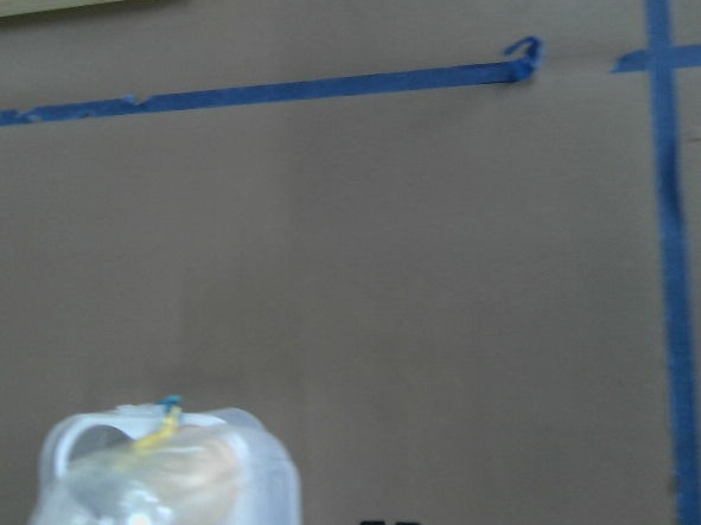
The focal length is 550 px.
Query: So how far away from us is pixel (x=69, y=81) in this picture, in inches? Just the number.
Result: 12.8
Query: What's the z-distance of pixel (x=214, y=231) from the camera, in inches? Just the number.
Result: 11.5
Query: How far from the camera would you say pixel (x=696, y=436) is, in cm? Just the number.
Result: 22.6
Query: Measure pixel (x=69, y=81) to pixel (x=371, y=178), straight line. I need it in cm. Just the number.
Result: 19.8
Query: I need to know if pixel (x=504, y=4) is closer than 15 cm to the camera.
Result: No.
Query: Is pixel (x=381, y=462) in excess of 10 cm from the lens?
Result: Yes.
